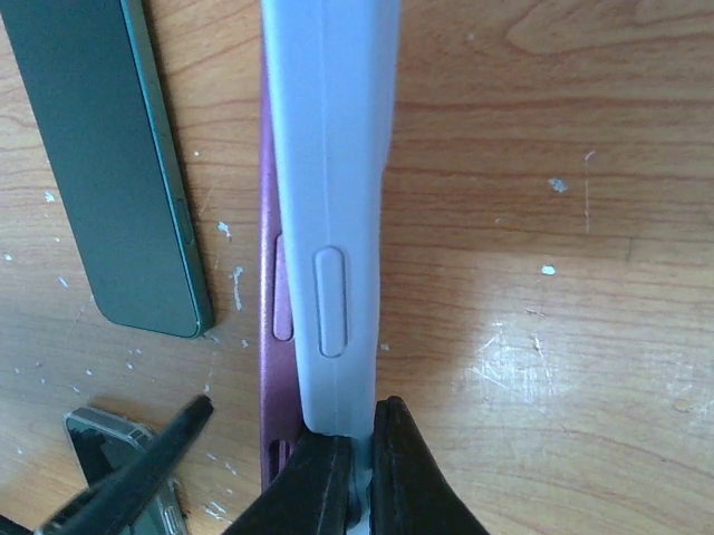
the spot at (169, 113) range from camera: 0.16 m
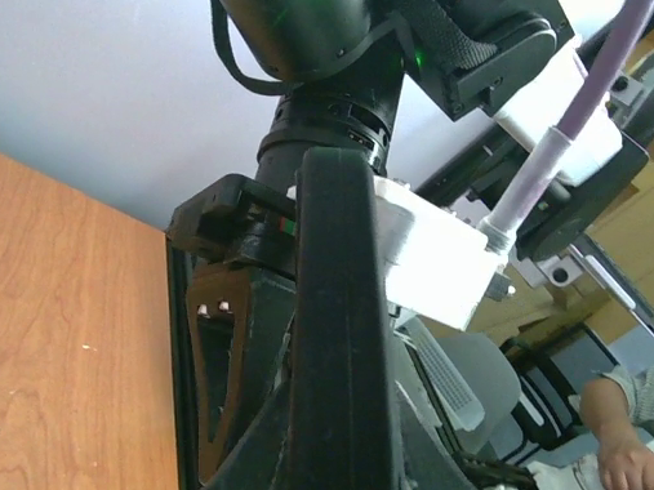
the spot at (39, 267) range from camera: 0.49 m
